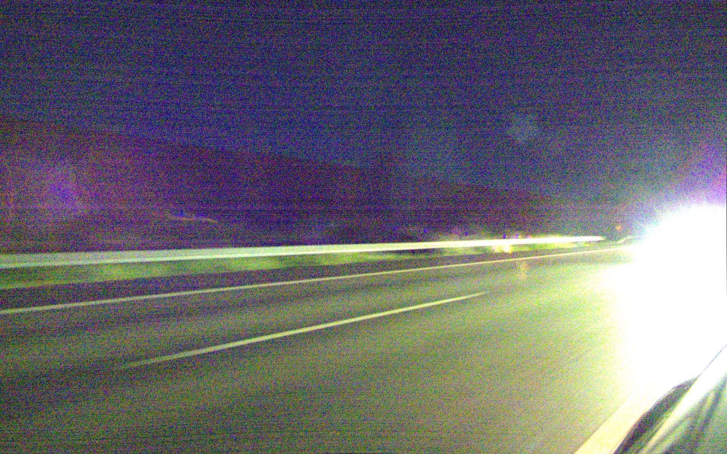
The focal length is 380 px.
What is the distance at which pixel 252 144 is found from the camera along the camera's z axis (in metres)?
18.4

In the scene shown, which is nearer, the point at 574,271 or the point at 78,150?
the point at 574,271

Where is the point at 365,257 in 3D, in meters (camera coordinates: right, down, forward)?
(0.30, 1.42, 16.17)

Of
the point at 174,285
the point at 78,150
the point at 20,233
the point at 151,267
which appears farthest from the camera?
the point at 78,150

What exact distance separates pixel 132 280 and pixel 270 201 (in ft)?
31.9

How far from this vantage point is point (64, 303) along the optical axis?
686 centimetres

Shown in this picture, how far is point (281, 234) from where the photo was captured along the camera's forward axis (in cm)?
1791

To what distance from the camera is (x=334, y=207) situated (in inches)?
852

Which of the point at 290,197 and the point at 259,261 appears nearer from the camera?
the point at 259,261

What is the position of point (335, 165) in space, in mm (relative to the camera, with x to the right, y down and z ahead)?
(-1333, -3193, 21638)

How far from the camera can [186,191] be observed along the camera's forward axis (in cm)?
1639

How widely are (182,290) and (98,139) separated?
9774mm

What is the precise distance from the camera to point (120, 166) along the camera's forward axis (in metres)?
14.8

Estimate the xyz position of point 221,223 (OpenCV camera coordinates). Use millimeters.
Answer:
(-5885, 48, 16138)

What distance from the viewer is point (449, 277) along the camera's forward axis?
10.9m

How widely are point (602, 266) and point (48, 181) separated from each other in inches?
803

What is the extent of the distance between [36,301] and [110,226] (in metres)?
7.73

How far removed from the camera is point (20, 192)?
12916 millimetres

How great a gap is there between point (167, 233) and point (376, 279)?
9.07 metres

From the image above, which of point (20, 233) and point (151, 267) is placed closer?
point (151, 267)

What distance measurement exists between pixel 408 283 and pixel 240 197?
1120 centimetres

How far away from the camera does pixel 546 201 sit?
130ft

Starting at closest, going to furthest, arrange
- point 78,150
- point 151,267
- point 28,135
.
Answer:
1. point 151,267
2. point 28,135
3. point 78,150
